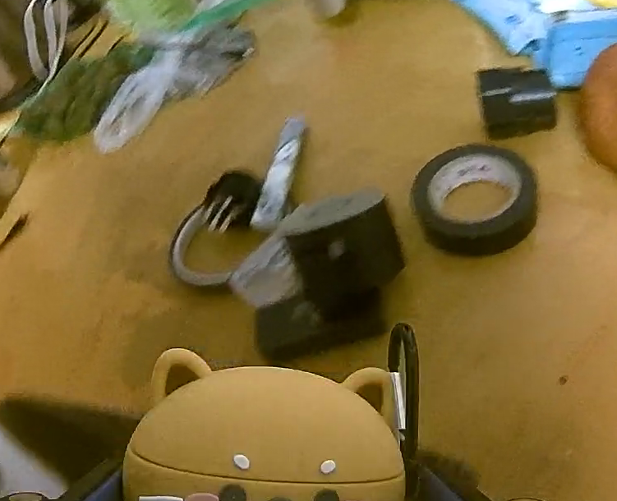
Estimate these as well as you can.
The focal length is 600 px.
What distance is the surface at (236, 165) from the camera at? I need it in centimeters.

45.6 cm.

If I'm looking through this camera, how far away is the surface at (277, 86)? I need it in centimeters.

50.9 cm.

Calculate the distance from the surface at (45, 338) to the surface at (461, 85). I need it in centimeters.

35.1 cm.

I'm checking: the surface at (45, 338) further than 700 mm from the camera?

No.

